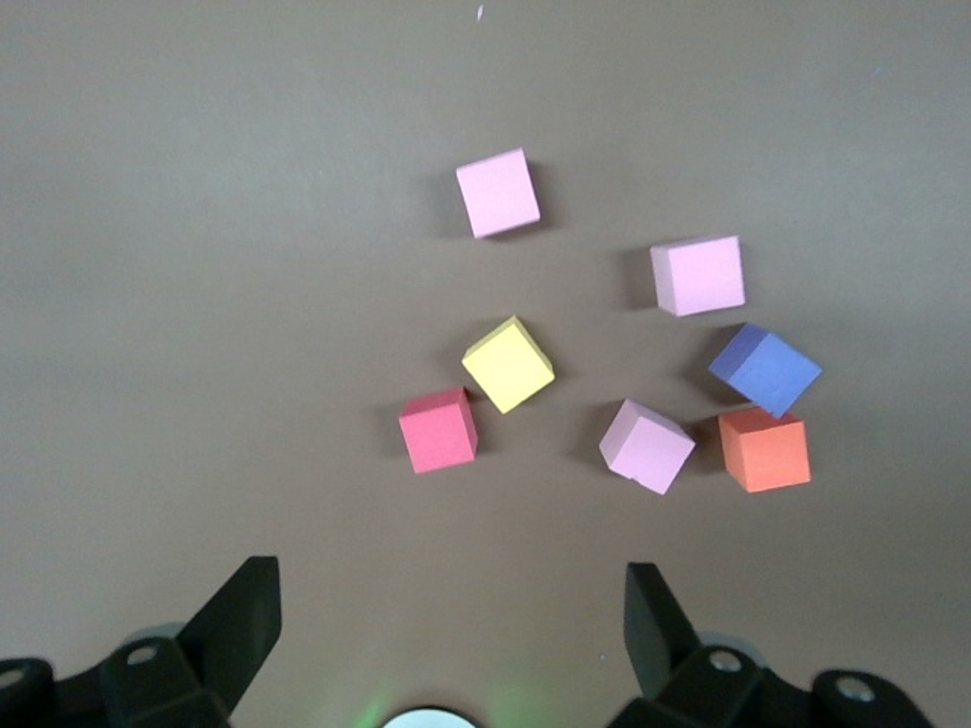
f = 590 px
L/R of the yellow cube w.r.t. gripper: right
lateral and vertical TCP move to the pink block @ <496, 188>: right by 15 mm, then up by 188 mm
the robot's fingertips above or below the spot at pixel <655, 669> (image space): above
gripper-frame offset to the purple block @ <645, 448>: right by 156 mm, then down by 45 mm, then forward by 387 mm
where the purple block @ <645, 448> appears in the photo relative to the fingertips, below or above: above
